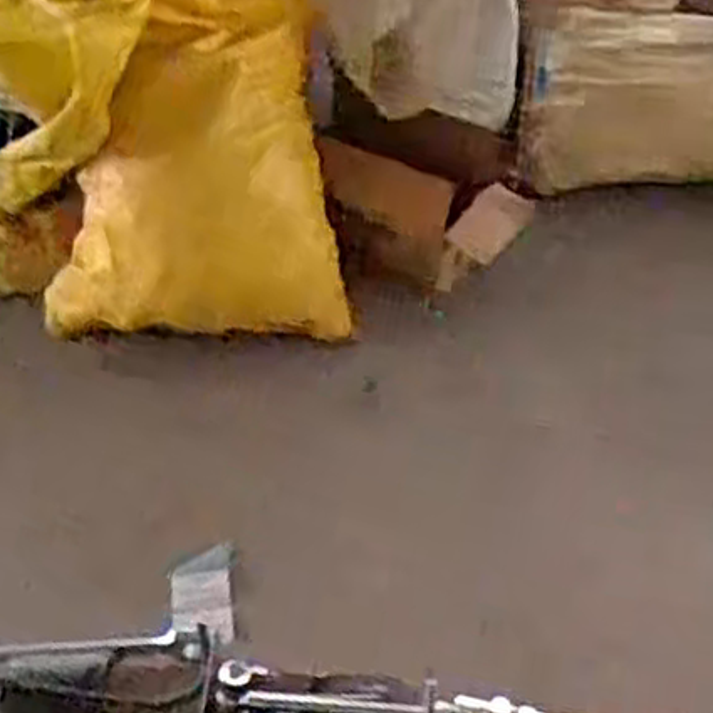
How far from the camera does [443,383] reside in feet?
5.971

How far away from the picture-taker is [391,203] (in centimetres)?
206.3

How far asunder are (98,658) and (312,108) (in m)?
1.308

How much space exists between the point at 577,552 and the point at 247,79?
83.4 centimetres

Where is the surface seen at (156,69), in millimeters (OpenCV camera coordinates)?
(-275, -393, 1684)

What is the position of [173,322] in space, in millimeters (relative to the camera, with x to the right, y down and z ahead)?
(-280, -51, 1856)

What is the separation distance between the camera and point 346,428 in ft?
6.052

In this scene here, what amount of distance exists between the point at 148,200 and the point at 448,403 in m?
0.533

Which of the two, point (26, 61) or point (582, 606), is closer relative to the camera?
point (26, 61)

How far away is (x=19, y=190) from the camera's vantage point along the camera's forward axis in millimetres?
1849

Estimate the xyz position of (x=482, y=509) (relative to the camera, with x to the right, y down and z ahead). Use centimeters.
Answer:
(19.3, 23.4, 185.5)

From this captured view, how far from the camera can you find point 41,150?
1738 mm

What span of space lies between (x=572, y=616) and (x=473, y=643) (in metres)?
0.181

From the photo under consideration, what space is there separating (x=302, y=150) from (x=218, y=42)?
188 millimetres

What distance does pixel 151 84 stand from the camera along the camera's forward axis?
167.8cm

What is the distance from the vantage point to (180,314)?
6.041 ft

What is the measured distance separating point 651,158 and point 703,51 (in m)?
0.197

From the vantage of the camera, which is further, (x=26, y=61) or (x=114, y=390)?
(x=114, y=390)

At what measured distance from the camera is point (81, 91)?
1.548 metres

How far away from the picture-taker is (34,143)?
1735 millimetres
